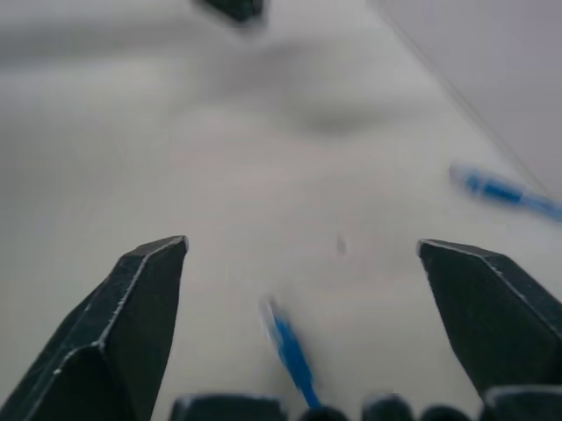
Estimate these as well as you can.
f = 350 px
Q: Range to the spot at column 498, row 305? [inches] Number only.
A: 2.7
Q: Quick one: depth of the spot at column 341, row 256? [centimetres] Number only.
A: 15.5
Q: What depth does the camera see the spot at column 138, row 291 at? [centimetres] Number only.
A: 6.7
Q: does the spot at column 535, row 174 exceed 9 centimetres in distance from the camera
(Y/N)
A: Y
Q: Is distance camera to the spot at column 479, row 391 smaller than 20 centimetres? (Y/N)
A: Y
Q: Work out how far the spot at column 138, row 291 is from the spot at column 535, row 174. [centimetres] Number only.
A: 21.1
